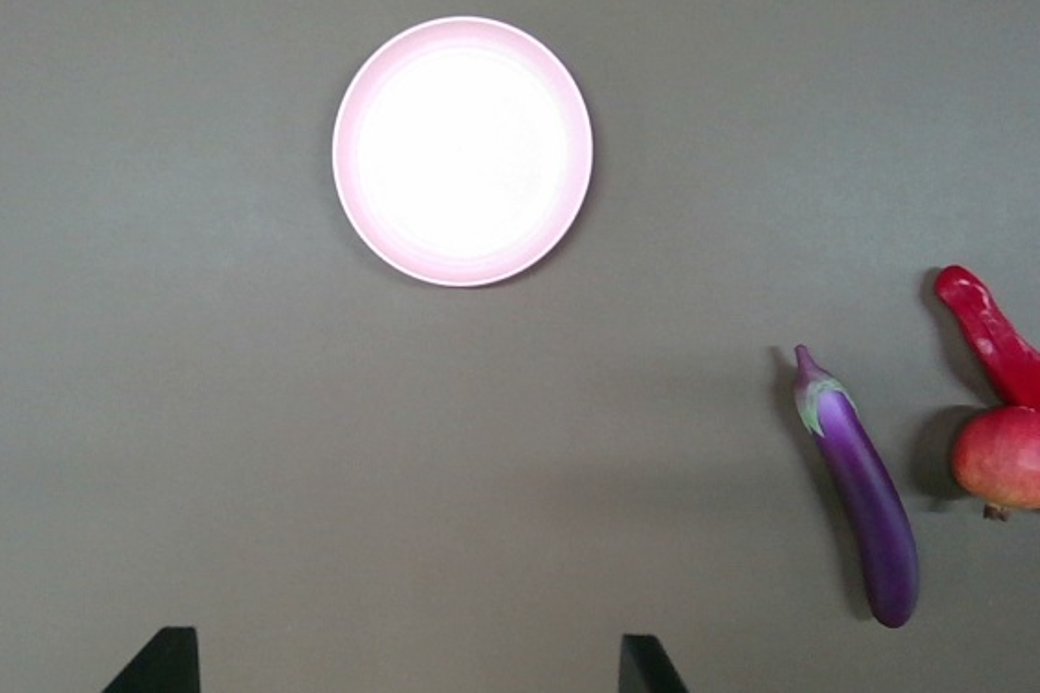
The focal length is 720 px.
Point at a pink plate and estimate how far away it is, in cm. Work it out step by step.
Position in the image: (462, 133)
Endpoints: (462, 17), (462, 285)
Size in the image = 285 - 17 = 268 px
Real size ~ 19.6 cm
Distance from the camera = focal length * real size / size in the image = 720 * 19.6 / 268 = 52.7 cm
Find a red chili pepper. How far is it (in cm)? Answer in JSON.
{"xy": [1009, 359], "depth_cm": 54.4}
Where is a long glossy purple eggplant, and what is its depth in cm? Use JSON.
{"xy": [861, 479], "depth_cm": 55.6}
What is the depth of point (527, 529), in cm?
61.2
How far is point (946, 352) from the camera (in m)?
0.570
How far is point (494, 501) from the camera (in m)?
0.609
